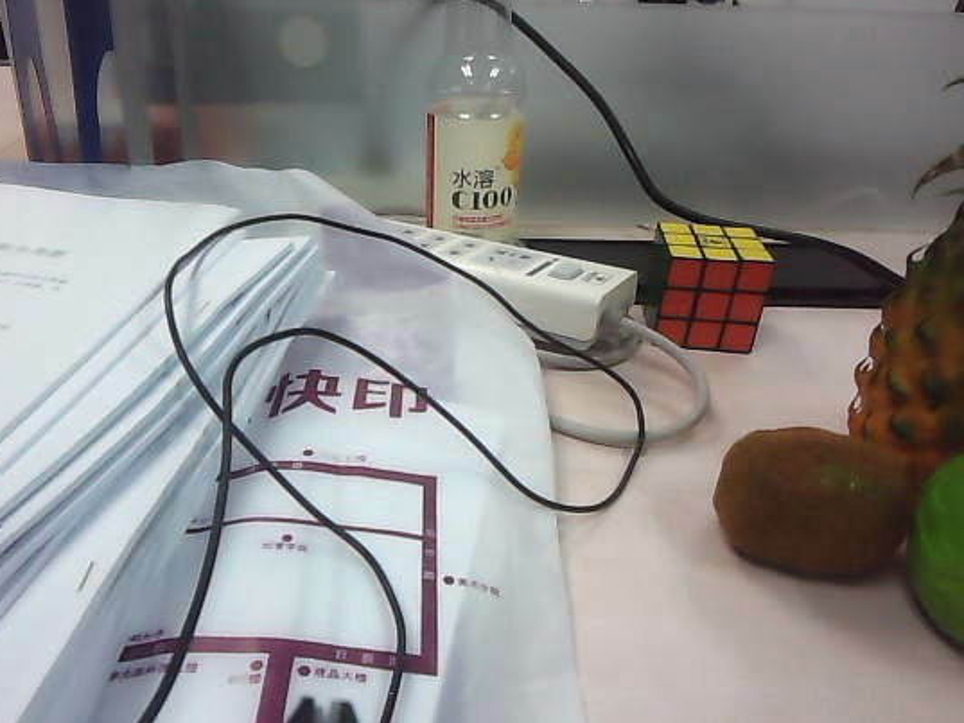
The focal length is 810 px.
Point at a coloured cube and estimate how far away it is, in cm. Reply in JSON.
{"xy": [709, 273], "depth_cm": 46.4}
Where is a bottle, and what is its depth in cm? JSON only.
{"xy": [474, 124], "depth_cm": 52.4}
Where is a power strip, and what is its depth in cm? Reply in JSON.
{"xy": [566, 295], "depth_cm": 45.1}
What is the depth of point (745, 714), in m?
0.272
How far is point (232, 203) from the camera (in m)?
0.457
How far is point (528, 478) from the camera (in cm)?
35.0
